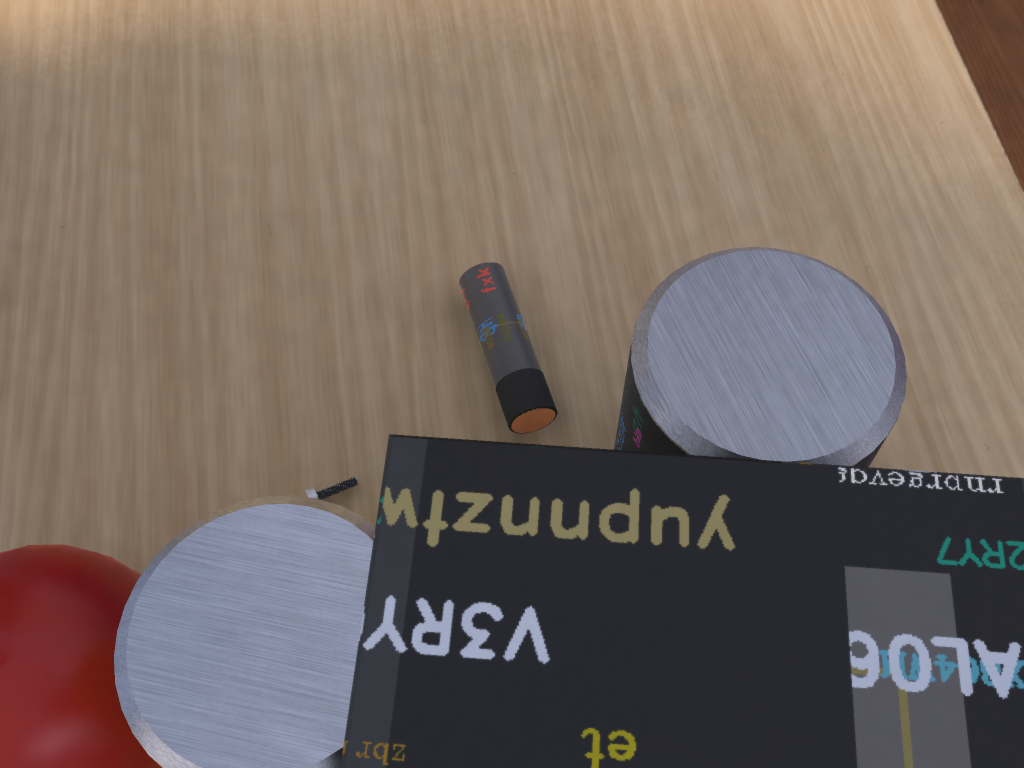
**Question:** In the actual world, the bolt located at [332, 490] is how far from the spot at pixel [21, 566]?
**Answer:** ~0.112 m

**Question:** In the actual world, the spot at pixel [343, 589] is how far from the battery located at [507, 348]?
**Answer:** ~0.158 m

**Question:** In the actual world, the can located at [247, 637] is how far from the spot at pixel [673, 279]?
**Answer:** ~0.148 m

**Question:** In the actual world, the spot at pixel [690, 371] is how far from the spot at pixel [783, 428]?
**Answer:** ~0.028 m

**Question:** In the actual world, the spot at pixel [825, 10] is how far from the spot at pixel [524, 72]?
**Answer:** ~0.141 m

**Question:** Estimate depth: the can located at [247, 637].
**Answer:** ~0.277 m

